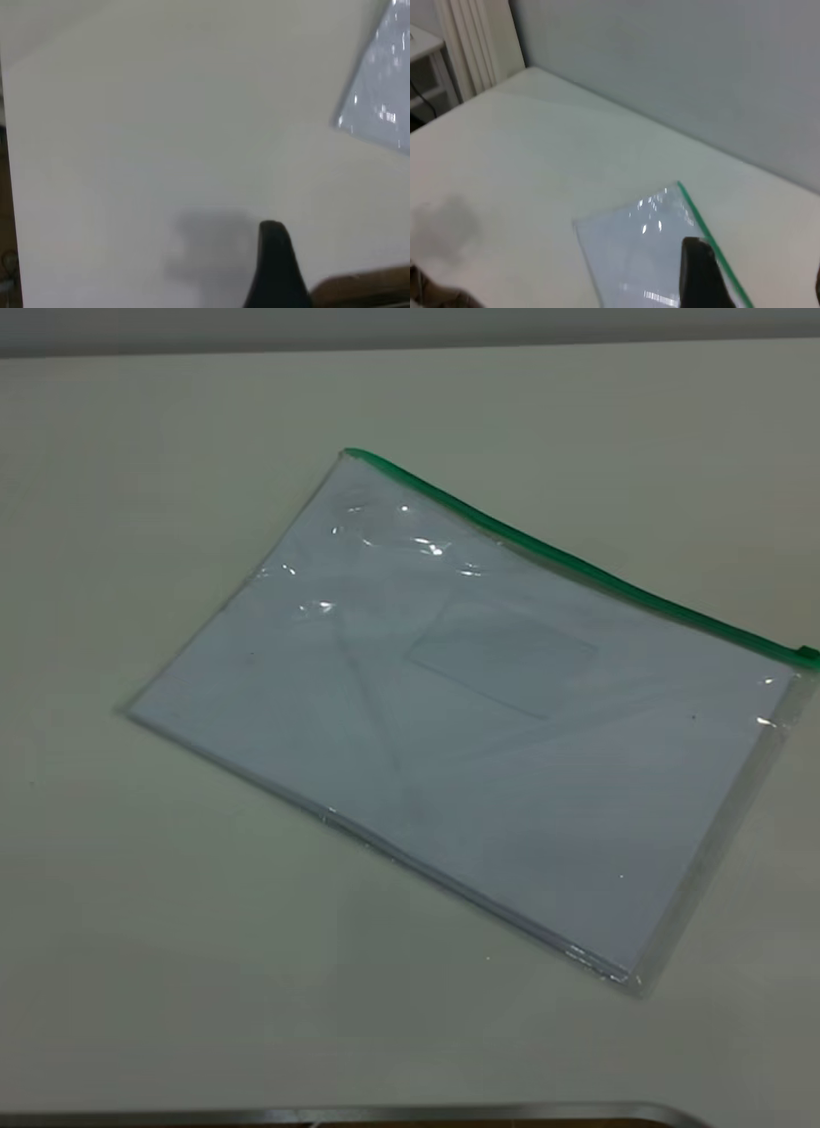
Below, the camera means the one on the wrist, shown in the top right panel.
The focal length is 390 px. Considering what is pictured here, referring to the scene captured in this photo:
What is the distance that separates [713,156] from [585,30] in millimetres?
411

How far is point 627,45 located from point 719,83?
22.2 centimetres

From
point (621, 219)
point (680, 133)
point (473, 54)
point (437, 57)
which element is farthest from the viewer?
point (437, 57)

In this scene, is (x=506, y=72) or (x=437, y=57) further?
(x=437, y=57)

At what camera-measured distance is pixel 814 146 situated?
70.3 cm

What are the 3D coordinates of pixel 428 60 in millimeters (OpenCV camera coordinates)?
(-635, -336, 1368)

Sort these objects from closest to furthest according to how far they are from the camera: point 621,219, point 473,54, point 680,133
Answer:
point 621,219 < point 680,133 < point 473,54

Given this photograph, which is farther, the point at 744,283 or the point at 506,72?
the point at 506,72

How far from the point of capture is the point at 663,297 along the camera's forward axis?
60.8 centimetres

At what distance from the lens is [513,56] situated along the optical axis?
1.098 metres

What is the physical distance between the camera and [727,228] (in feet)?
2.275

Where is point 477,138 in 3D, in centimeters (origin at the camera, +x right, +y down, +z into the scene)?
(-30.7, -4.2, 89.4)

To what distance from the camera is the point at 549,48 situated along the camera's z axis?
104.6 cm

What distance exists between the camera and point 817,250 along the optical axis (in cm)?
65.5

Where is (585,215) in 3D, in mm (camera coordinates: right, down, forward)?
(-49, 108, 727)

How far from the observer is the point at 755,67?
2.234ft

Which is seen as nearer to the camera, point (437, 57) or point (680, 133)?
point (680, 133)

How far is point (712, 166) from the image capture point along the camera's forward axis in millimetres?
802

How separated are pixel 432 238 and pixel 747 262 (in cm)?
54.7

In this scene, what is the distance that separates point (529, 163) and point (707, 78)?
40.4 centimetres

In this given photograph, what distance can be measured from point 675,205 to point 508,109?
490 mm

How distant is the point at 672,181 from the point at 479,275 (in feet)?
1.285

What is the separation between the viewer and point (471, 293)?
0.623 meters
